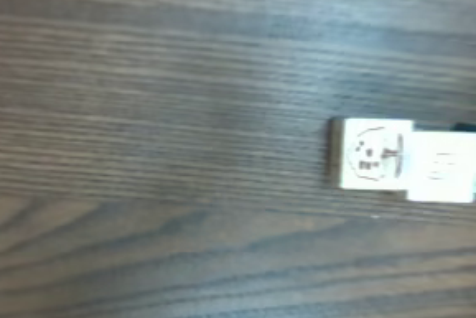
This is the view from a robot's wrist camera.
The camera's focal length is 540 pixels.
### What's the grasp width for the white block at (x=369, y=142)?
3.0 cm

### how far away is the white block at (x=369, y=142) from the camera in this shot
22.7 cm

